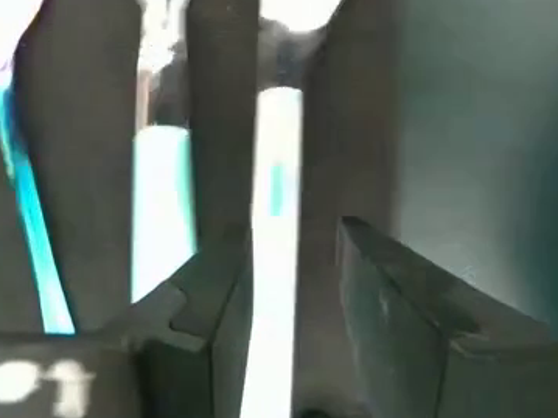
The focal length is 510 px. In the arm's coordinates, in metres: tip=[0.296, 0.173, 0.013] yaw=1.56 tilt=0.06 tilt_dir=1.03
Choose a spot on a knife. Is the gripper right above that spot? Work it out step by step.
Knife: at (275, 163)
Where the gripper would land: (296, 217)
Gap right in the picture: about -0.005 m
Gap up in the picture: about 0.014 m
Picture right, in the arm's axes = (cos(yaw), sin(yaw)) = (cos(1.56), sin(1.56)) = (0.011, 1.000)
Picture up, in the arm's axes = (-sin(yaw), cos(yaw)) = (-1.000, 0.011)
Move = gap right * picture right + gap up * picture up = -0.005 * (0.011, 1.000) + 0.014 * (-1.000, 0.011) = (-0.014, -0.005) m
New position = tip + move = (0.296, 0.173) + (-0.014, -0.005) = (0.282, 0.168) m
Length of the move = sqrt((-0.014)^2 + (-0.005)^2) = 0.015 m
Lined up (within 0.02 m)? 0.015 < 0.02, so yes
